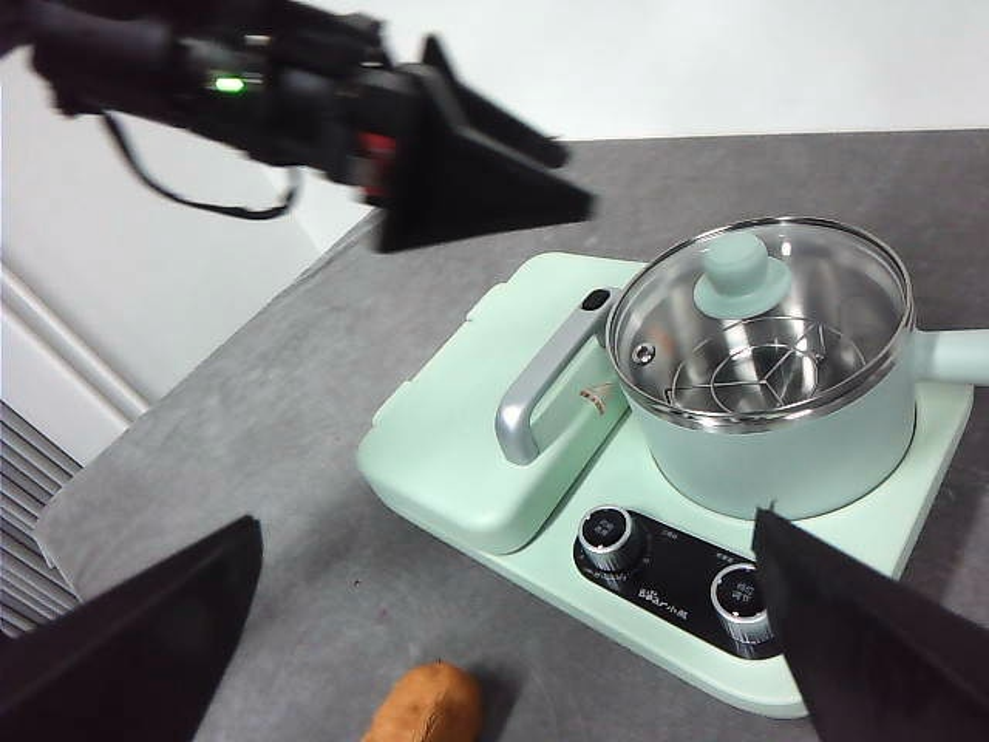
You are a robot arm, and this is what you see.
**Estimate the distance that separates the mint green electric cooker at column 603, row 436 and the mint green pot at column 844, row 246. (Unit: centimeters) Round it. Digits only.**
19

